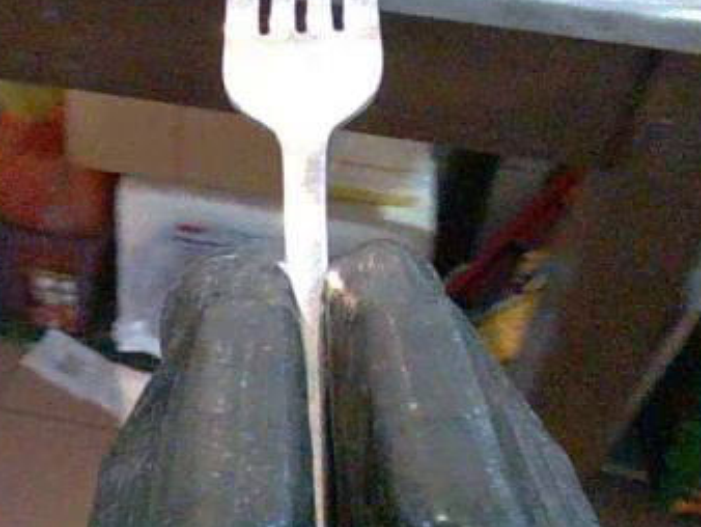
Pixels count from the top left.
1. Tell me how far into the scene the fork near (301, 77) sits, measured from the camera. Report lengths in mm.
117 mm
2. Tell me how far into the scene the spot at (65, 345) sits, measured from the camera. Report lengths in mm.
1151 mm
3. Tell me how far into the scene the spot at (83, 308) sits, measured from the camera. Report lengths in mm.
1152 mm
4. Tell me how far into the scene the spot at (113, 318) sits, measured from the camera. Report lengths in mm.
1194 mm
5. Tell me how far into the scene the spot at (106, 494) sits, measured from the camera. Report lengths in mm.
65 mm
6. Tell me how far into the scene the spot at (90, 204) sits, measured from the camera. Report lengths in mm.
1089 mm
